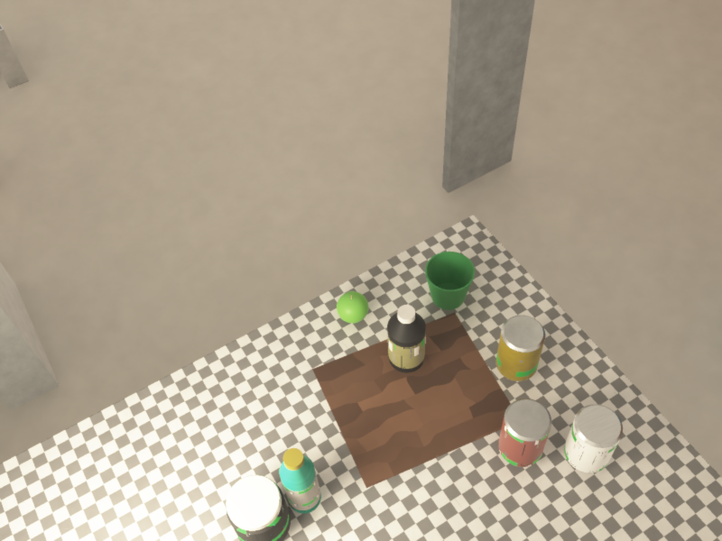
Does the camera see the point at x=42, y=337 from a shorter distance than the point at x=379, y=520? Nope.
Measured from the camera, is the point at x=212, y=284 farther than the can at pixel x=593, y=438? Yep.
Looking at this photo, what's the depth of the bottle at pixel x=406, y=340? Approximately 134 cm.
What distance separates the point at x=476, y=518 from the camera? Approximately 127 cm.
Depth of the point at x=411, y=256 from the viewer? Approximately 159 cm.
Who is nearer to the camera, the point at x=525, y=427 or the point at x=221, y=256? The point at x=525, y=427.
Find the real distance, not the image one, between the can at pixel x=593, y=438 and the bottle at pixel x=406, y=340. Approximately 34 cm.
